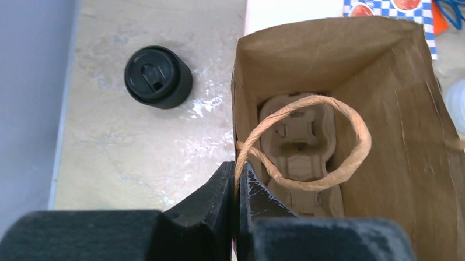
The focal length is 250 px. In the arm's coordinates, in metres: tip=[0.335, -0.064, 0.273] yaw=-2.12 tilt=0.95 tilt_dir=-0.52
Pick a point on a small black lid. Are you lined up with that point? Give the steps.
Small black lid: pixel (151, 69)
Where the gripper would land if lowered straight down: (249, 157)
Offset right in the picture ≈ -0.139 m
Offset up in the picture ≈ 0.126 m
Picture right, in the arm's axes = (cos(yaw), sin(yaw)) = (cos(-2.12), sin(-2.12)) = (-0.522, -0.853)
Picture up, in the arm's axes = (-sin(yaw), cos(yaw)) = (0.853, -0.522)
Move = offset right * picture right + offset up * picture up = -0.139 * (-0.522, -0.853) + 0.126 * (0.853, -0.522) = (0.180, 0.053) m
Target = tip + move = (0.335, -0.064) + (0.180, 0.053) = (0.515, -0.011) m
Distance to move = sqrt(0.180^2 + 0.053^2) = 0.188 m
Lined up (within 0.02 m)? 0.188 >= 0.02, so no
